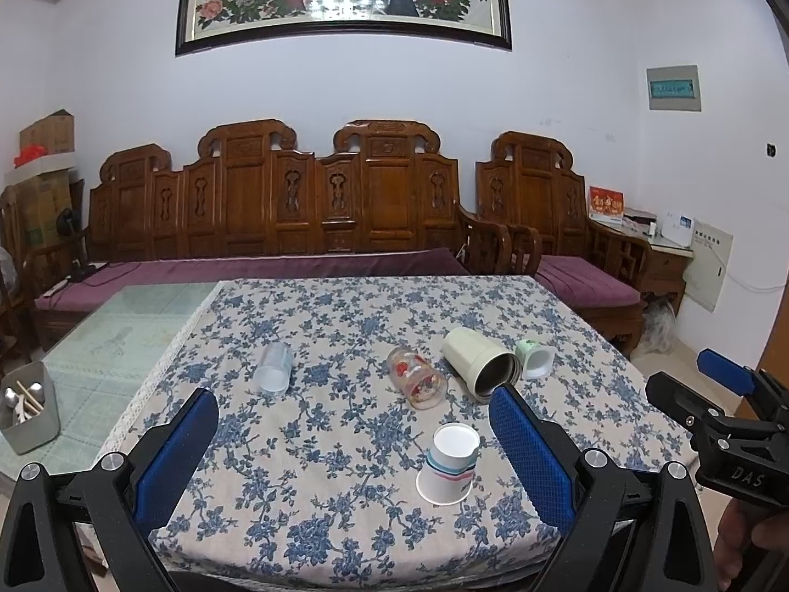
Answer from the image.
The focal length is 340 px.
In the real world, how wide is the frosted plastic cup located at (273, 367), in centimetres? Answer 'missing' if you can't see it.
About 5.8 cm, judging by the image.
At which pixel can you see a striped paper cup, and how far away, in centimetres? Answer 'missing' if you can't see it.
(448, 464), 31.4 cm
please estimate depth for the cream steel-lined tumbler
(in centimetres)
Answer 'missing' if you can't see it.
47.1 cm from the camera.
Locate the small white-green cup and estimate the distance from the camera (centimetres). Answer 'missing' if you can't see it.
(534, 358), 53.7 cm
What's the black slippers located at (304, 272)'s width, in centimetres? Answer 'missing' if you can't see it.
missing
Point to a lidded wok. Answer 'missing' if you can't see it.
missing
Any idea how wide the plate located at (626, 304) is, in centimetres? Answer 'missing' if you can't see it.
missing
